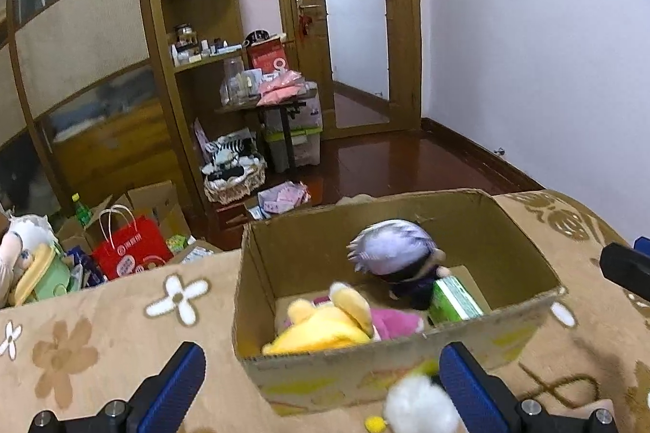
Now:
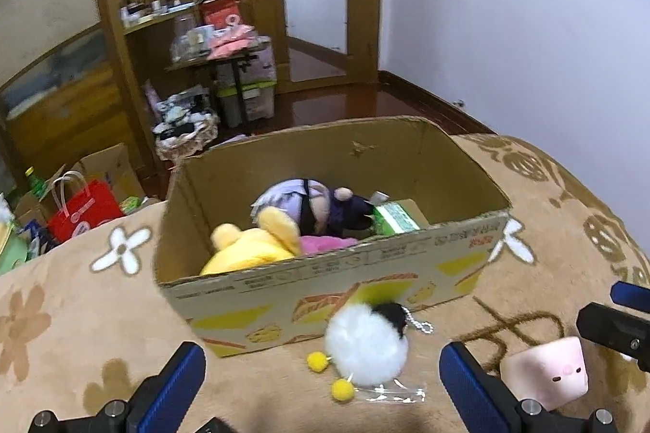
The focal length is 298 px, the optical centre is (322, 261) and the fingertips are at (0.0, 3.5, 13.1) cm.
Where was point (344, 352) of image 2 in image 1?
[402, 419]
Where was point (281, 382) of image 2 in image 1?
out of view
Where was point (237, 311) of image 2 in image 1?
[308, 380]
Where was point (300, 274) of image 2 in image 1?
[375, 353]
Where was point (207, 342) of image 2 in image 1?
[271, 403]
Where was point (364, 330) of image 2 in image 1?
[423, 401]
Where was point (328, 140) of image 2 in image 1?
[392, 212]
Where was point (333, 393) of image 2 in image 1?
out of view
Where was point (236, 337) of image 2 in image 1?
[301, 400]
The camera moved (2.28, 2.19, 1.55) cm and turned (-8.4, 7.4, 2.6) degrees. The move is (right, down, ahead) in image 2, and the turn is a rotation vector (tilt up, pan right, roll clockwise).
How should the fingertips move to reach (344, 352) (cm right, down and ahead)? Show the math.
Same point in image 1: (402, 419)
Lens distortion: too large to triangulate
Depth ≈ 19.1 cm
Right of the camera ≈ 1.4 cm
Down from the camera ≈ 6.1 cm
Offset = (right, down, depth) − fingertips = (1.4, 6.1, 19.1) − (0.0, 3.5, 13.1) = (1.4, 2.6, 6.0) cm
Between the fingers? no
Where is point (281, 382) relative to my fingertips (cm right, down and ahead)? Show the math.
Same point in image 1: out of view, so can't triangulate
Depth ≈ 21.7 cm
Right of the camera ≈ -3.2 cm
Down from the camera ≈ 9.4 cm
Offset = (right, down, depth) − fingertips = (-3.2, 9.4, 21.7) − (0.0, 3.5, 13.1) = (-3.2, 5.9, 8.6) cm
Between the fingers? no
